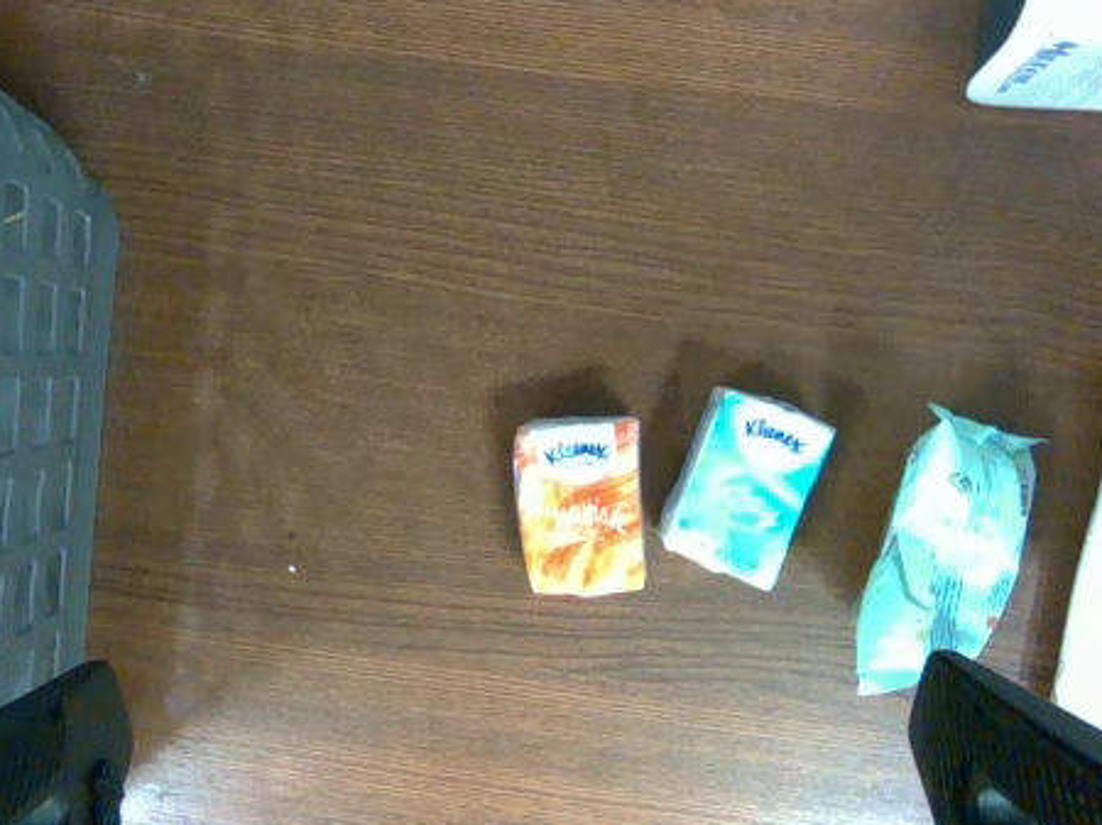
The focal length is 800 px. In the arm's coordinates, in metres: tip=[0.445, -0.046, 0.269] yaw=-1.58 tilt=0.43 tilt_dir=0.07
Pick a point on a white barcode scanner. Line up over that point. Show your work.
White barcode scanner: at (1098, 42)
Spot straight below the gripper: (547, 484)
Gap right in the picture ≈ 0.209 m
Gap up in the picture ≈ 0.174 m
Picture right, in the arm's axes = (cos(yaw), sin(yaw)) = (cos(-1.58), sin(-1.58)) = (-0.009, -1.000)
Picture up, in the arm's axes = (-sin(yaw), cos(yaw)) = (1.000, -0.009)
Move = gap right × picture right + gap up × picture up = 0.209 × (-0.009, -1.000) + 0.174 × (1.000, -0.009) = (0.172, -0.211) m
Goal = tip + move = (0.445, -0.046) + (0.172, -0.211) = (0.617, -0.257) m
Distance to move = √(0.172² + (-0.211)²) = 0.272 m
Lined up before the move (within 0.02 m)? 0.272 ≥ 0.02, so no
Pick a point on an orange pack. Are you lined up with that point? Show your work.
Orange pack: at (576, 454)
Spot straight below the gripper: (547, 484)
Gap right in the picture ≈ 0.012 m
Gap up in the picture ≈ 0.013 m
Picture right, in the arm's axes = (cos(yaw), sin(yaw)) = (cos(-1.58), sin(-1.58)) = (-0.009, -1.000)
Picture up, in the arm's axes = (-sin(yaw), cos(yaw)) = (1.000, -0.009)
Move = gap right × picture right + gap up × picture up = 0.012 × (-0.009, -1.000) + 0.013 × (1.000, -0.009) = (0.013, -0.012) m
Goal = tip + move = (0.445, -0.046) + (0.013, -0.012) = (0.458, -0.058) m
Distance to move = √(0.013² + (-0.012)²) = 0.018 m
Lined up (within 0.02 m)? 0.018 < 0.02, so yes
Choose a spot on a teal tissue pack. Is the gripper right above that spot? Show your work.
Teal tissue pack: at (760, 444)
Spot straight below the gripper: (547, 484)
Gap right in the picture ≈ 0.090 m
Gap up in the picture ≈ 0.018 m
Picture right, in the arm's axes = (cos(yaw), sin(yaw)) = (cos(-1.58), sin(-1.58)) = (-0.009, -1.000)
Picture up, in the arm's axes = (-sin(yaw), cos(yaw)) = (1.000, -0.009)
Move = gap right × picture right + gap up × picture up = 0.090 × (-0.009, -1.000) + 0.018 × (1.000, -0.009) = (0.017, -0.090) m
Goal = tip + move = (0.445, -0.046) + (0.017, -0.090) = (0.462, -0.136) m
Distance to move = √(0.017² + (-0.090)²) = 0.092 m
Lined up (within 0.02 m)? 0.092 ≥ 0.02, so no
